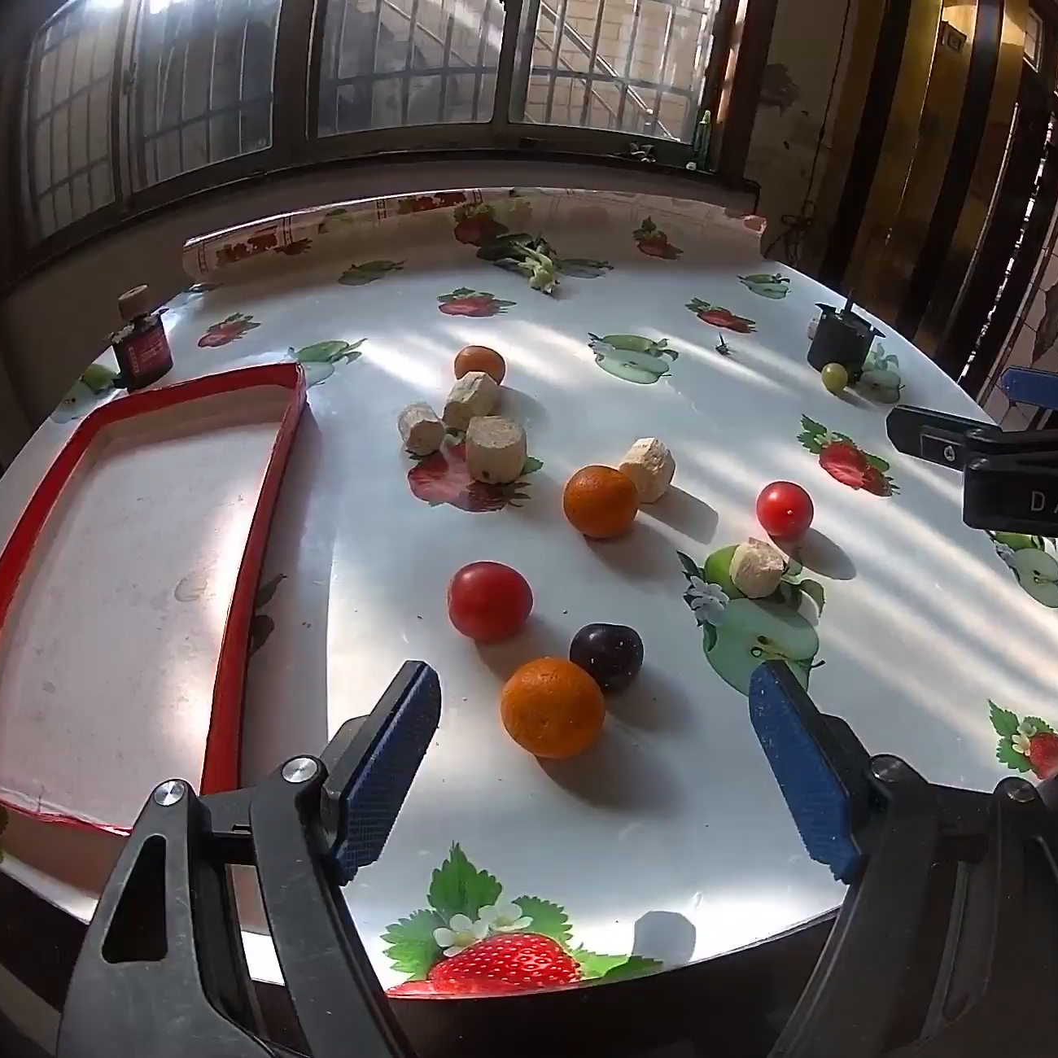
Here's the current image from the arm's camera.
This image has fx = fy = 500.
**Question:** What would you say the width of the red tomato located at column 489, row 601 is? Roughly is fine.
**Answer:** The real width of the red tomato located at column 489, row 601 is roughly 3 cm.

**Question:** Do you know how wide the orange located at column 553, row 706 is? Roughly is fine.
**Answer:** In reality, the orange located at column 553, row 706 is 3 cm wide.

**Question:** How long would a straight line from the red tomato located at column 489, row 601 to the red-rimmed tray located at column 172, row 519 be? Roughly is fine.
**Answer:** The actual distance between the red tomato located at column 489, row 601 and the red-rimmed tray located at column 172, row 519 is close to 21 cm.

